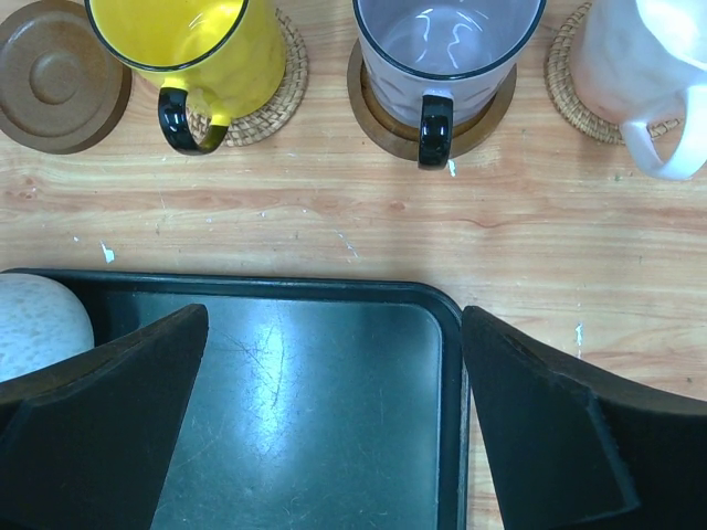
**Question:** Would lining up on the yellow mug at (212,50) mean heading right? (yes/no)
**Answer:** no

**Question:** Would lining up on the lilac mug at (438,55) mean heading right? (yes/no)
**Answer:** yes

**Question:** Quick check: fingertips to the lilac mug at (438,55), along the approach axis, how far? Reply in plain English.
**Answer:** Around 7.7 inches forward.

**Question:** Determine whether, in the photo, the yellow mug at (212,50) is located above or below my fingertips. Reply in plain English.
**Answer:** The yellow mug at (212,50) appears above the fingertips in the photo.

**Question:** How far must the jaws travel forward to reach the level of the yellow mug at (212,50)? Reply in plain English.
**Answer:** It's 5.3 inches.

